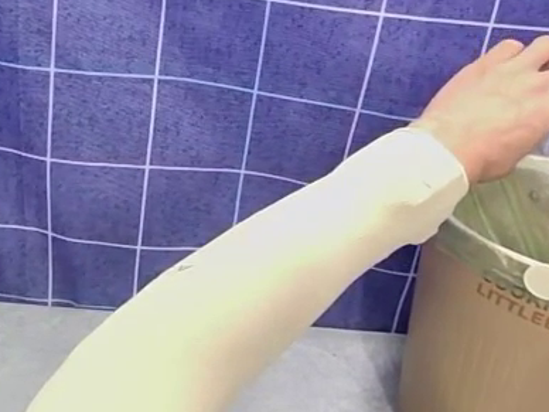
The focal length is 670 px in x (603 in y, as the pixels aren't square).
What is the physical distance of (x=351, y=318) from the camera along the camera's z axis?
85.0cm

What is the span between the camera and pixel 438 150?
0.422m

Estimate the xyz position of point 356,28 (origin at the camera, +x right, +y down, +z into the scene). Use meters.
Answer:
(0.076, -0.182, 0.610)

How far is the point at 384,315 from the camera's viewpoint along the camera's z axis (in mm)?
841

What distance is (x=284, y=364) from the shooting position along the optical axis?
0.787 m

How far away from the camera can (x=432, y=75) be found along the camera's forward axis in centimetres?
63.6

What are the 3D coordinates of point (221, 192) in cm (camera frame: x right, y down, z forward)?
(-5.9, -1.8, 75.0)

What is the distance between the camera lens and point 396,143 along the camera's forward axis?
43.0cm

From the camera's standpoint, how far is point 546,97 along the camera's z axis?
0.467 meters

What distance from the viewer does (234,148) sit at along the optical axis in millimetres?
722

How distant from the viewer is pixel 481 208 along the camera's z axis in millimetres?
688
